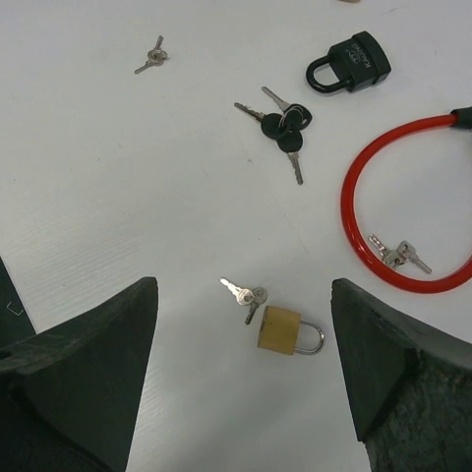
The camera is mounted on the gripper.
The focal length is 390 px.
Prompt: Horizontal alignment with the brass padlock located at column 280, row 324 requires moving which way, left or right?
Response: Right, no doubt.

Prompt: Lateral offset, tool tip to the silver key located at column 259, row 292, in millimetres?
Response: It's 12 millimetres right.

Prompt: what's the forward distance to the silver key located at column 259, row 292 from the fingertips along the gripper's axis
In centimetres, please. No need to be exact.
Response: 10 centimetres more.

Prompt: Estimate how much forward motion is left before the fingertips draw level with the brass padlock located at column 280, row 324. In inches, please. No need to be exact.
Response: Roughly 3 inches.

